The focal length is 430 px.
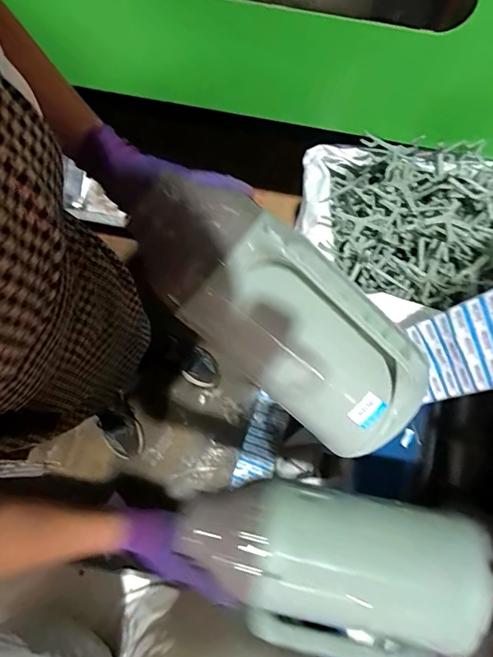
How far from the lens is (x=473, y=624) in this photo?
18.47 inches

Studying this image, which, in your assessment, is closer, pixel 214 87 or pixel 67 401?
pixel 67 401

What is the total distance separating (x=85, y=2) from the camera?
66.2cm

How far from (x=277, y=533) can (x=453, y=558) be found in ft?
0.668

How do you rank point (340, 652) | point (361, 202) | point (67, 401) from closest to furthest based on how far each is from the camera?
point (340, 652) → point (67, 401) → point (361, 202)

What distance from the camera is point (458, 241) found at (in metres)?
0.748

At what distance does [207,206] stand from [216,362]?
38.11 inches

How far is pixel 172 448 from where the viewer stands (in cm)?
133.3

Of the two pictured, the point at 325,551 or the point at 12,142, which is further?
the point at 325,551

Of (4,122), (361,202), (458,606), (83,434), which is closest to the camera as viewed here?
(4,122)

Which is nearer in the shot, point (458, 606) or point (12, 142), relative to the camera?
point (12, 142)

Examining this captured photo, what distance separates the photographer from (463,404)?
2.767 feet

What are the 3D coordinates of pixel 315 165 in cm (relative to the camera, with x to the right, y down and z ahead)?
(14.1, -33.2, 88.5)

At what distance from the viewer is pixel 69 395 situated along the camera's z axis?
0.693 metres

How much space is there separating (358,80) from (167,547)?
2.695 feet

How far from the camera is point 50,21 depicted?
0.685 m

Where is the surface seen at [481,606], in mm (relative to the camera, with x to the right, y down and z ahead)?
(257, 303, 474)

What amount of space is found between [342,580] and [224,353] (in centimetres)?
30.4

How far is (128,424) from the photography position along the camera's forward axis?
1.274m

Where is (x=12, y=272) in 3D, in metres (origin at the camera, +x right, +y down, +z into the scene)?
(-0.160, -0.039, 0.298)

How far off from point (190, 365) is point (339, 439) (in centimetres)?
92.5

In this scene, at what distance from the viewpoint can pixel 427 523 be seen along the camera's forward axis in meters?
0.530

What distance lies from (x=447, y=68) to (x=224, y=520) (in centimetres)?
78.4
